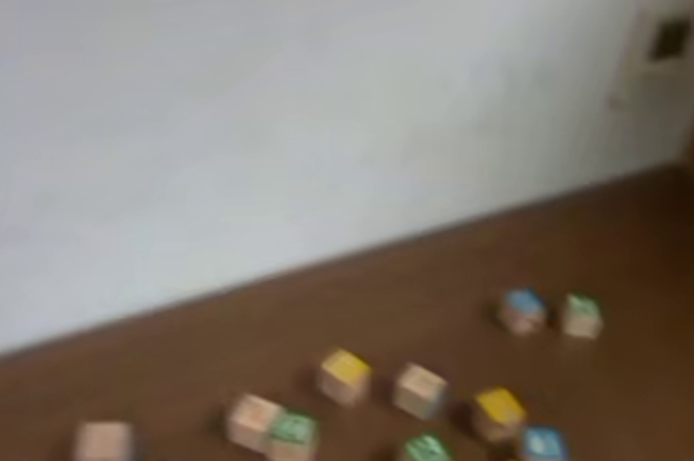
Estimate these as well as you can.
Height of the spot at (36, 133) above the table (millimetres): 203
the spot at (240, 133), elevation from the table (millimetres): 175
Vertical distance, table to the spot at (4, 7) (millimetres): 296
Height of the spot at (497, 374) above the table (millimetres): 0
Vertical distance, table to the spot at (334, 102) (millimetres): 192
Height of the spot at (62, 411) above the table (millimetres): 0
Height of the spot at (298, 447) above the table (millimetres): 25
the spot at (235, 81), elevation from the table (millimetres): 226
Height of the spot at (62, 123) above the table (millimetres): 209
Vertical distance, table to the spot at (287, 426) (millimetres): 31
